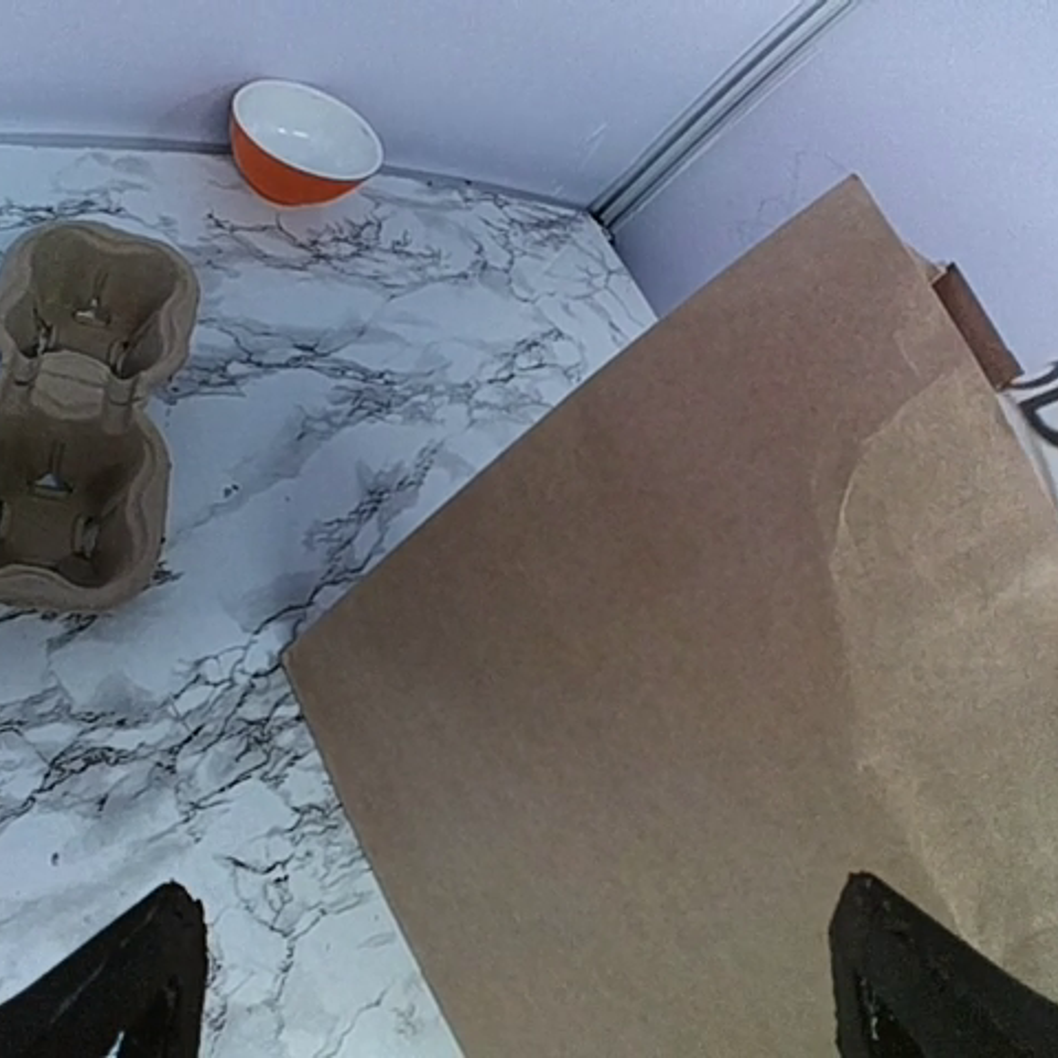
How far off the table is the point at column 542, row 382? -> 0.0 inches.
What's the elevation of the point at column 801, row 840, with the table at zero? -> 8.7 inches.
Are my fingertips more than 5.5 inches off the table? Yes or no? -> Yes.
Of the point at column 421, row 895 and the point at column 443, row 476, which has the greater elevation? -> The point at column 421, row 895.
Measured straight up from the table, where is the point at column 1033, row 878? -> 10.8 inches.
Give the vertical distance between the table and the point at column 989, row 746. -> 10.8 inches.
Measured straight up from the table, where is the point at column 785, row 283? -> 11.1 inches.
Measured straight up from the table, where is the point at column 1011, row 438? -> 12.1 inches.
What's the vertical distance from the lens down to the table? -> 12.9 inches.
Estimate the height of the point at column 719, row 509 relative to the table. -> 9.4 inches.
